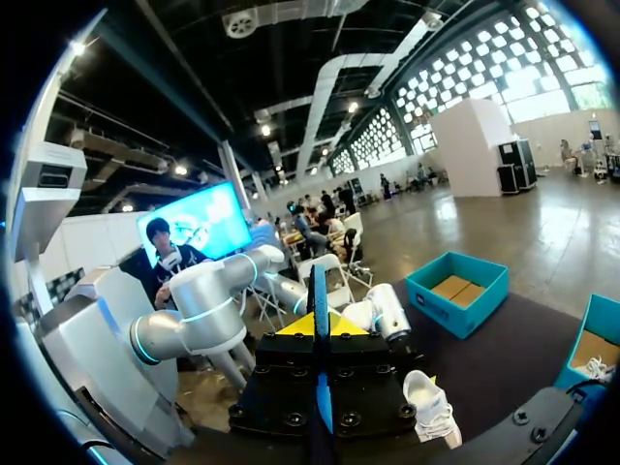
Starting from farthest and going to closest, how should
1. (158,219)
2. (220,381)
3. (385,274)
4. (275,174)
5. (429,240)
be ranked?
(275,174)
(429,240)
(385,274)
(220,381)
(158,219)

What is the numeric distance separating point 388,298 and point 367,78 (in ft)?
24.394

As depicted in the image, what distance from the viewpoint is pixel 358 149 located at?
7.908m

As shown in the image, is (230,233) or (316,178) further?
(316,178)

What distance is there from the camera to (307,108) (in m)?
5.936

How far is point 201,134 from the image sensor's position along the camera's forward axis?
4732 mm

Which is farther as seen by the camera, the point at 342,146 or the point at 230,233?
the point at 342,146

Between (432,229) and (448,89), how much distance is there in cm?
487.8

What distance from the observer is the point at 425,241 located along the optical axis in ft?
10.897

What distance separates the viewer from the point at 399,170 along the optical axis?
7616 millimetres

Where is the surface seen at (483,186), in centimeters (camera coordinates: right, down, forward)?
(429.7, -138.8, 410.7)

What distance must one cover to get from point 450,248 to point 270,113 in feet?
20.246

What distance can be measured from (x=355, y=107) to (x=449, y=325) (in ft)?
25.804

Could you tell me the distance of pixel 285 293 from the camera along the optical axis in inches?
24.60

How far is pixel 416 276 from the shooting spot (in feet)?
2.786

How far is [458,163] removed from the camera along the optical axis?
15.128ft

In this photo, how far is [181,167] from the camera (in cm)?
510.0

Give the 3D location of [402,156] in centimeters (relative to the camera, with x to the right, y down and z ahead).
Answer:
(317.6, -329.7, 734.0)

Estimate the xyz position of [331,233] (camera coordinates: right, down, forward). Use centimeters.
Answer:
(13.2, -6.9, 333.8)

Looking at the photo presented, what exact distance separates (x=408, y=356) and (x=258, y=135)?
24.330 ft

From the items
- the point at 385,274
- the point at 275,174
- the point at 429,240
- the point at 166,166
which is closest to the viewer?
the point at 385,274

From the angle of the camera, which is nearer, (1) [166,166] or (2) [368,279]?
(2) [368,279]

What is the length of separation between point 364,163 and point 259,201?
4.571 meters
